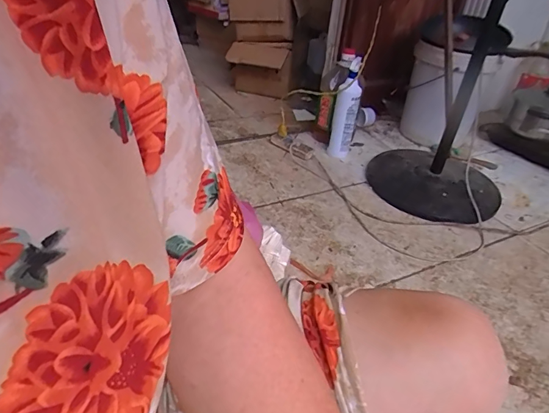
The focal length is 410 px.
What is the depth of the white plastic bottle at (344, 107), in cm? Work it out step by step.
Edges: (357, 55), (337, 157)
Real span ≈ 38.2 cm
Span in the image = √((357 − 337)² + (157 − 55)²) = 104 px
Depth = focal length × real span ÷ span in the image = 410 × 38.2 ÷ 104 = 150.6 cm
